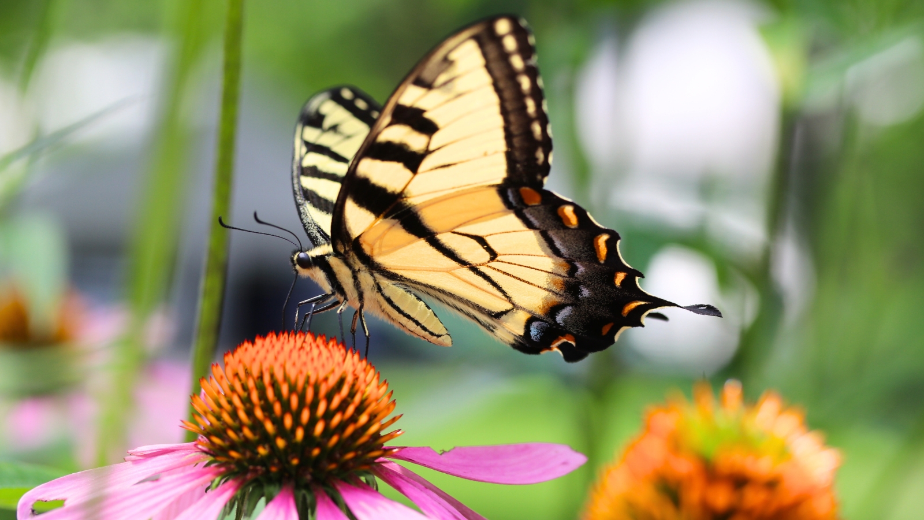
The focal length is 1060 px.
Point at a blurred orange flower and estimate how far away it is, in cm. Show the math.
Location: (721, 464)
Edges: (603, 473), (839, 455)
Size in the image = sqrt((839 - 603)**2 + (473 - 455)**2) = 237 px
Actual size ~ 3.5 cm
Distance = focal length * actual size / size in the image = 1060 * 3.5 / 237 = 15.7 cm
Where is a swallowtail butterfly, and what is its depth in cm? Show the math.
Location: (458, 204)
Edges: (318, 93), (621, 330)
Size in the image = sqrt((621 - 318)**2 + (330 - 93)**2) = 385 px
Actual size ~ 7.8 cm
Distance = focal length * actual size / size in the image = 1060 * 7.8 / 385 = 21.5 cm
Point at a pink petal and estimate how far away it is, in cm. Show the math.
Location: (499, 461)
Edges: (388, 457), (586, 461)
Size in the image = sqrt((586 - 388)**2 + (461 - 457)**2) = 198 px
Actual size ~ 3.0 cm
Distance = focal length * actual size / size in the image = 1060 * 3.0 / 198 = 16.1 cm
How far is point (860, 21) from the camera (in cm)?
23.0
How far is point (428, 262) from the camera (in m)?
0.223
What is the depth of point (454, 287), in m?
0.225
